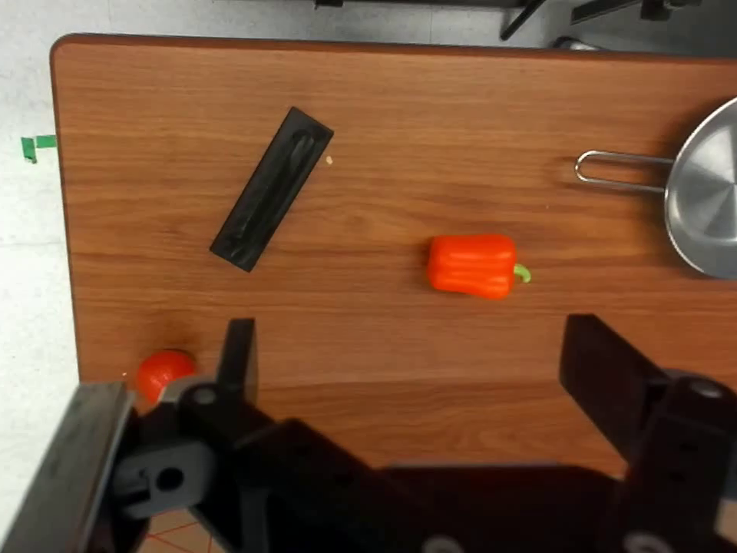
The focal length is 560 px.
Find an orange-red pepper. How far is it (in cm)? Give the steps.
Location: (473, 265)
Opposite edges: (426, 267), (519, 267)
Size in pixels = 519 - 426 = 93 px
Actual size: about 6.3 cm
Distance from the camera = focal length * actual size / size in pixels = 560 * 6.3 / 93 = 37.9 cm
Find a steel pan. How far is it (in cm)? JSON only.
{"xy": [732, 183], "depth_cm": 41.4}
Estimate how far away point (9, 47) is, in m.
1.031
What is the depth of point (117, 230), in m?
0.406
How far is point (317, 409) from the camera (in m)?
0.464
